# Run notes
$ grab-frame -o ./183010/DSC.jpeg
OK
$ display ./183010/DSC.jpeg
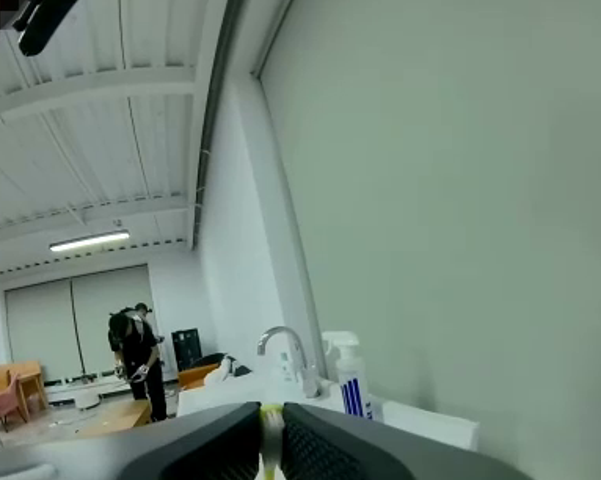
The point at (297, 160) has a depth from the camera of 1.14 m.
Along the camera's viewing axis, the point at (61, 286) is 3.42 m out.
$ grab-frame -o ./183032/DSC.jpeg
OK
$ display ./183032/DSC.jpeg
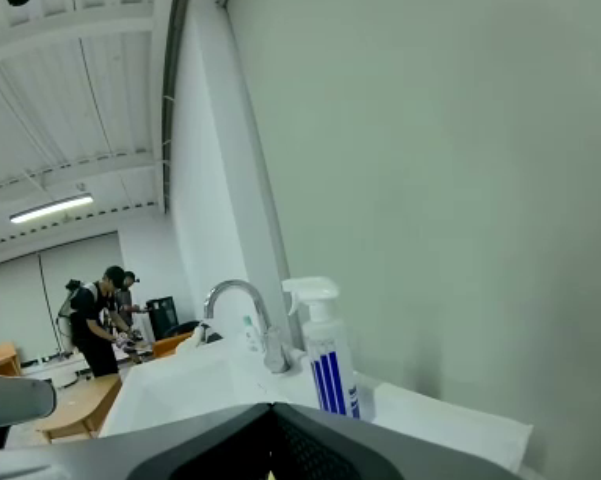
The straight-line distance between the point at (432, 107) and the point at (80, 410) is 2.31 m.
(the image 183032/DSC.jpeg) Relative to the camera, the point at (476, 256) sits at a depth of 0.37 m.
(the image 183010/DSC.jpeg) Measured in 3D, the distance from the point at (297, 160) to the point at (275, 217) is 0.29 m.
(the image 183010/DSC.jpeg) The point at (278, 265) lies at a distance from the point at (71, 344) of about 5.17 m.
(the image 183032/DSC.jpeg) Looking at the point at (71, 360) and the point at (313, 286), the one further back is the point at (71, 360).
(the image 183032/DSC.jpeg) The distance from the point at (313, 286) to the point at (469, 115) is 0.39 m.
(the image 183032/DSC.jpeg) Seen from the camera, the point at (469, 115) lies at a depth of 0.35 m.
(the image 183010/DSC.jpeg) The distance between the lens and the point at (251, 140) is 1.26 m.
